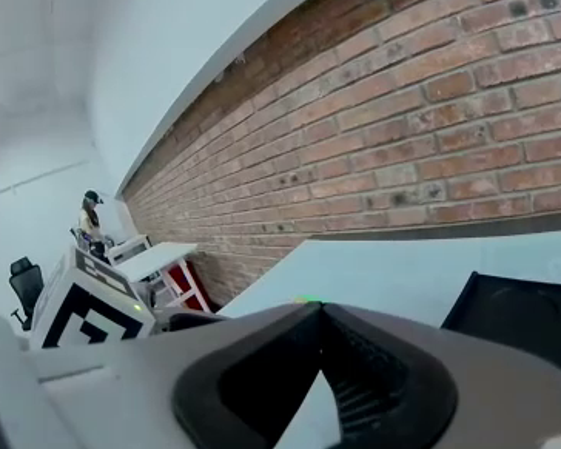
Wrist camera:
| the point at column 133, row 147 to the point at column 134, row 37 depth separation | 58.3 centimetres |
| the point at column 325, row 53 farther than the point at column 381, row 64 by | 7.7 centimetres |
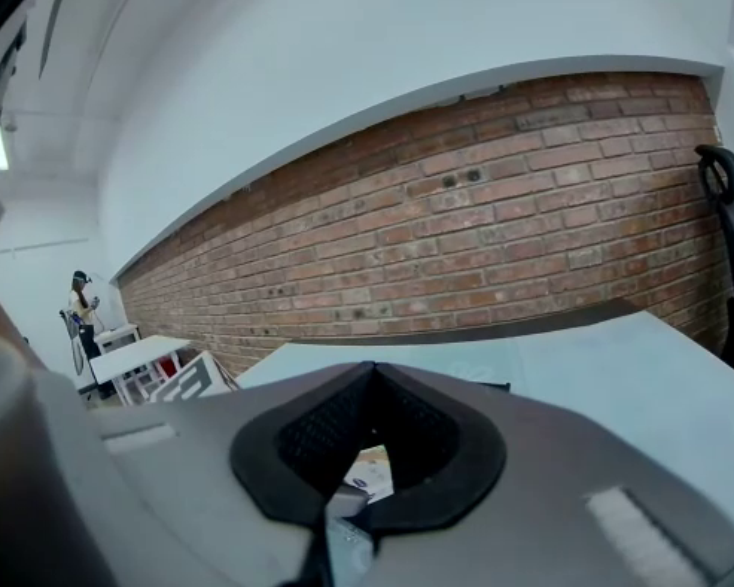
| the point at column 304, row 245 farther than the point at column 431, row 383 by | 70.9 centimetres |
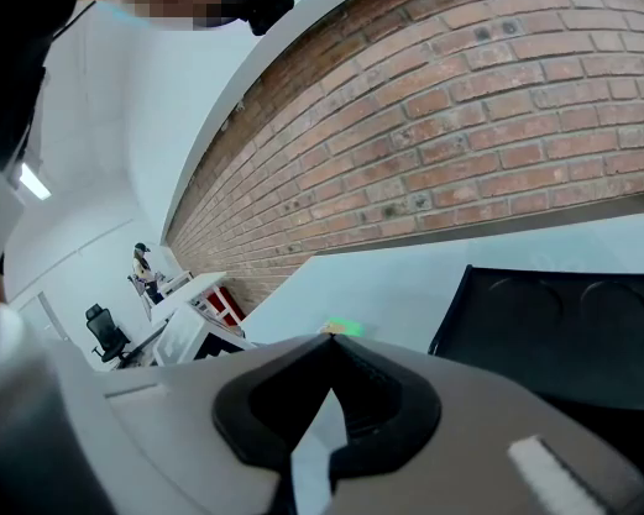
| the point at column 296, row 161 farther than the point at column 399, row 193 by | 12.9 centimetres |
